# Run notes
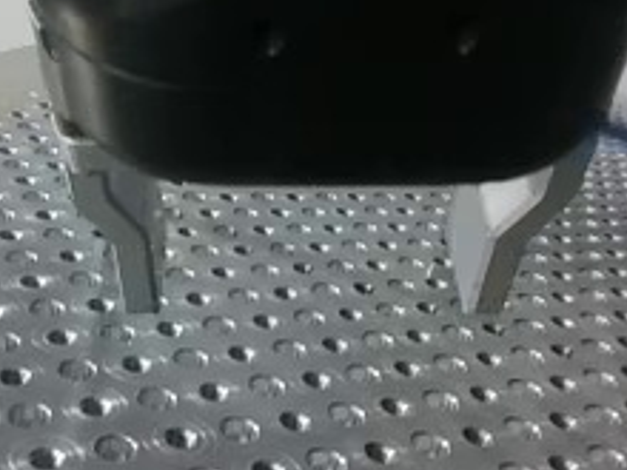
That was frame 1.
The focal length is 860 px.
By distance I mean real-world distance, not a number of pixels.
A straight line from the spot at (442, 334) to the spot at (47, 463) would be 4.9 inches long.
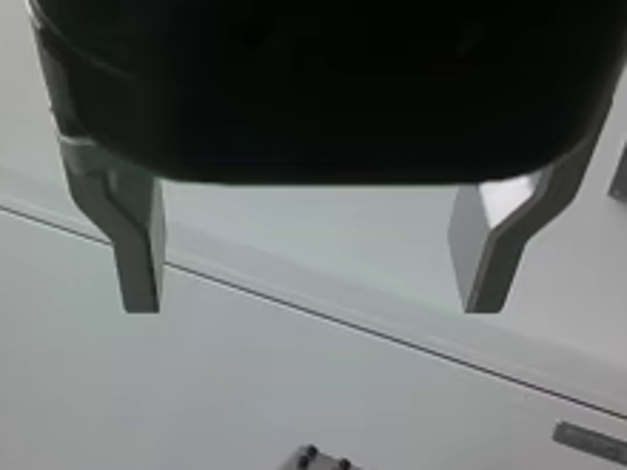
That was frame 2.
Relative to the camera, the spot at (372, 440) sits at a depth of 47.8 inches.
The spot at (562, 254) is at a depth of 54.6 inches.
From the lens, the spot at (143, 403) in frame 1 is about 7.5 inches away.
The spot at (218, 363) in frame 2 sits 49.7 inches from the camera.
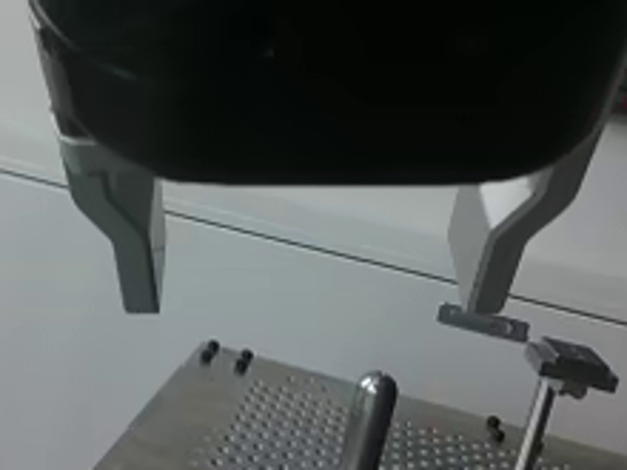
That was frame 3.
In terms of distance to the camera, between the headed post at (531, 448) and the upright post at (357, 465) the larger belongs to the headed post.
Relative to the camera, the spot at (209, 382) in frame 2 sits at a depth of 49.9 inches.
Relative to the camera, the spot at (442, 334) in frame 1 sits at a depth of 9.9 inches.
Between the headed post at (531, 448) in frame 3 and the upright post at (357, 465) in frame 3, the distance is 14.0 inches.
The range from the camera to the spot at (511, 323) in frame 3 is 46.4 inches.
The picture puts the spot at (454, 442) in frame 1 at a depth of 8.0 inches.
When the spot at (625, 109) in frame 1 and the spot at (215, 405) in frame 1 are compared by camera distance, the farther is the spot at (625, 109) in frame 1.
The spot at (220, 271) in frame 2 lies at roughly 49.7 inches from the camera.
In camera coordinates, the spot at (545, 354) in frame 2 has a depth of 51.7 inches.
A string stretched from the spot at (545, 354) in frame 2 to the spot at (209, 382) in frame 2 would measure 19.7 inches.
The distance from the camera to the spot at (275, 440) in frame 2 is 49.2 inches.
